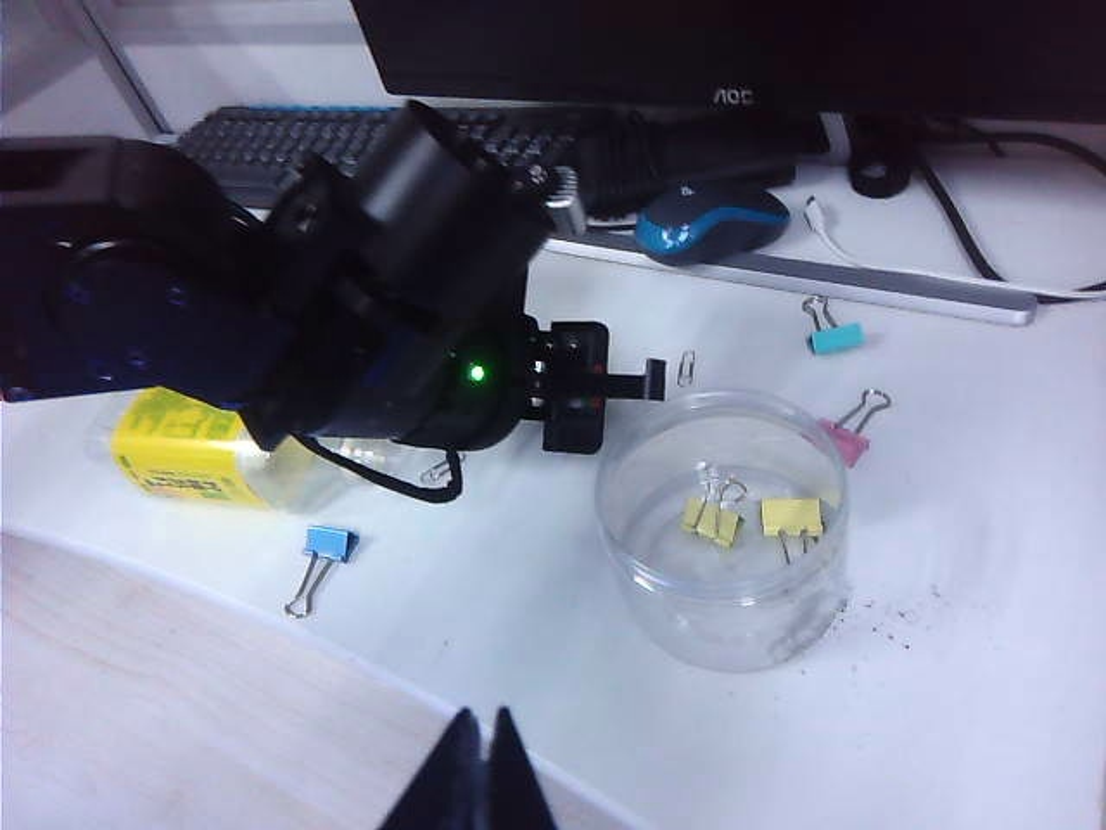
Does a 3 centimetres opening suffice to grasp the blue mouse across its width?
nope
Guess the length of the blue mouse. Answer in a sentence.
Physically, the blue mouse is about 9.4 centimetres in length.
